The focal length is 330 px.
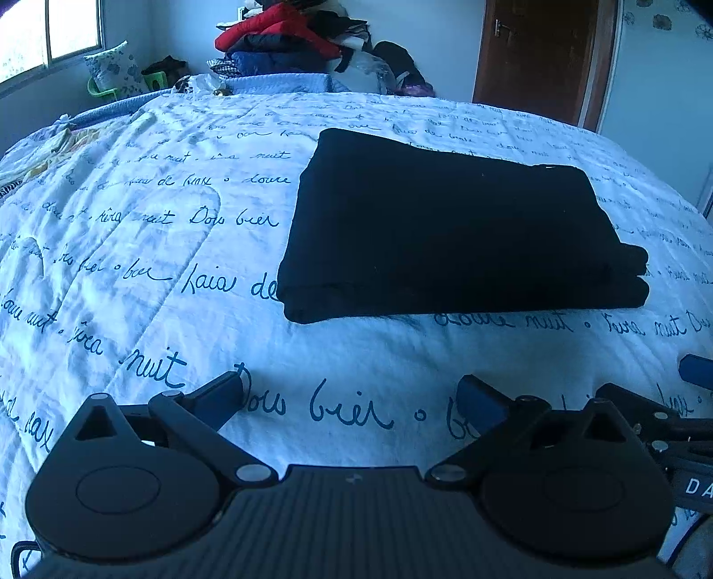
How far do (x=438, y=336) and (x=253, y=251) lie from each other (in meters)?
0.131

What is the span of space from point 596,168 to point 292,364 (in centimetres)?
52.7

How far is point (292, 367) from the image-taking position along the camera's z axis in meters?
0.158

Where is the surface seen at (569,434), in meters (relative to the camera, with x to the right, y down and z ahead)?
(0.055, 0.034, 0.066)

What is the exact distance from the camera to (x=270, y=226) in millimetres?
235

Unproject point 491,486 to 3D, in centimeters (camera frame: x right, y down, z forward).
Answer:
(2.8, 3.6, 5.4)

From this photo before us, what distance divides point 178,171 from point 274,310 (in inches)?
10.04

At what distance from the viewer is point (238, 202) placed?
0.262 m

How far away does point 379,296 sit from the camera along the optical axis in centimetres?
16.9

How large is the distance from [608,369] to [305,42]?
6.338 feet

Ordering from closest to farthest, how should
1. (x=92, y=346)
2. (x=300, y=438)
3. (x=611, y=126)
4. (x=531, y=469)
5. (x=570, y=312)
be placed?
(x=531, y=469) → (x=300, y=438) → (x=92, y=346) → (x=570, y=312) → (x=611, y=126)

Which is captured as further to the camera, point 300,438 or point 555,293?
point 555,293

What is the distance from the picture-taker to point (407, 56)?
5.643 ft

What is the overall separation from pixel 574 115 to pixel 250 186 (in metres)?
2.610

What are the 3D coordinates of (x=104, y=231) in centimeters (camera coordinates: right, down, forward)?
(-23.1, -6.5, 24.3)

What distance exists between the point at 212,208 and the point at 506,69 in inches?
92.33

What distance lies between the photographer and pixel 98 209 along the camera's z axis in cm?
27.1

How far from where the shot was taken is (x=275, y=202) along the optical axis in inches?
10.20

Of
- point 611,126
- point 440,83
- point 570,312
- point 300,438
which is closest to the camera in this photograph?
point 300,438

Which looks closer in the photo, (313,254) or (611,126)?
(313,254)

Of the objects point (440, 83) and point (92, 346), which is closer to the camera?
point (92, 346)

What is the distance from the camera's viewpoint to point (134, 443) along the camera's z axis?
0.198 ft

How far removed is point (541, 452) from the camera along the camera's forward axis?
0.200ft
